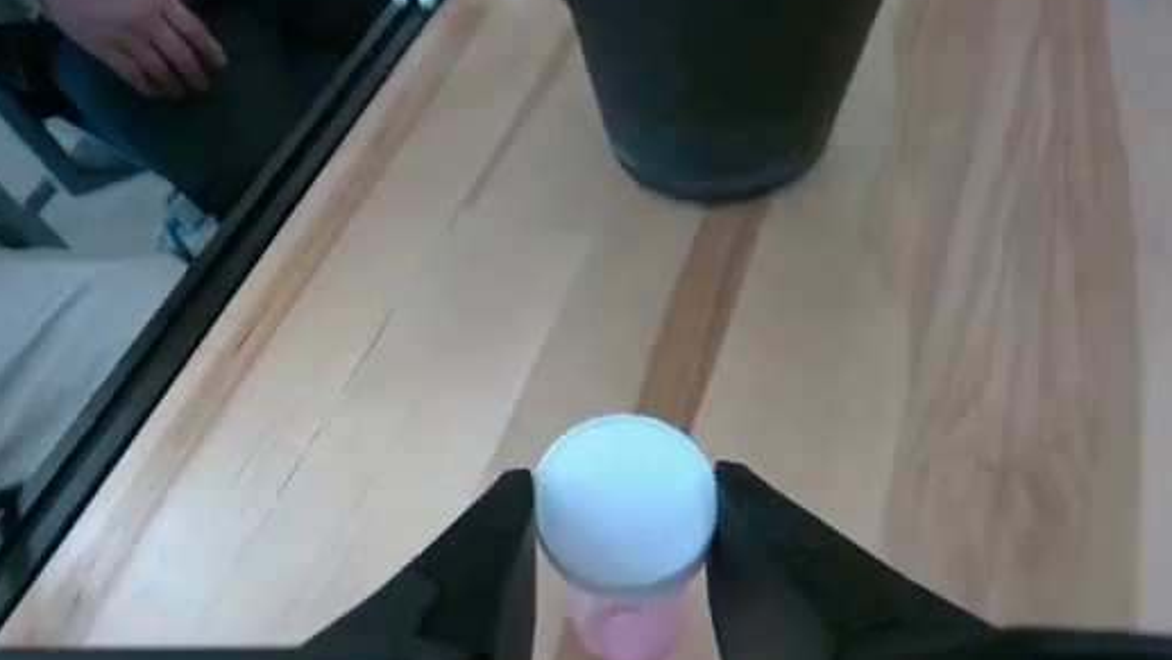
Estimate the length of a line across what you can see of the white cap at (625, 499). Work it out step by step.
True span ≈ 2.5 cm
Endpoints: (625, 416), (625, 593)
Span in pixels = 593 - 416 = 177 px
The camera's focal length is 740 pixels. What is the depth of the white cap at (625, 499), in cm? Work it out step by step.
Depth = focal length × true span / span in pixels = 740 × 2.5 / 177 = 10.5 cm
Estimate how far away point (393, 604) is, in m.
0.07
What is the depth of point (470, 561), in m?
0.07
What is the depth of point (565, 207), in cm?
21.0
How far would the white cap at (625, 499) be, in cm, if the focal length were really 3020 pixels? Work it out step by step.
Depth = focal length × true span / span in pixels = 3020 × 2.5 / 177 = 42.7 cm
